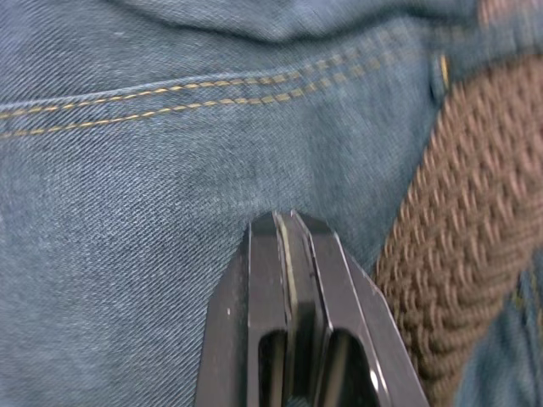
In this image, which is closer: point (x=422, y=334) or point (x=156, y=139)?
1. point (x=422, y=334)
2. point (x=156, y=139)
=> 1. point (x=422, y=334)
Along the viewing direction, how far away is point (x=305, y=89)?
1. 25 mm
2. 96 mm
3. 39 mm
4. 61 mm
=> 2. 96 mm
What's the camera's distance to point (x=72, y=305)?
1. 91 mm
2. 196 mm
3. 20 mm
4. 43 mm
=> 1. 91 mm
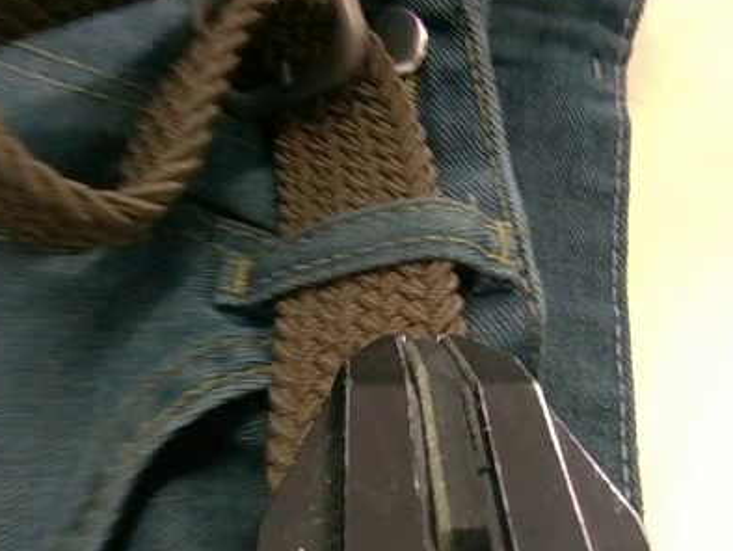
Along the viewing direction, how far away is point (x=373, y=75)?
1. 79 mm
2. 31 mm
3. 126 mm
4. 50 mm
=> 3. 126 mm
What's the camera's distance to point (x=73, y=82)?
1. 62 mm
2. 13 mm
3. 135 mm
4. 29 mm
=> 3. 135 mm
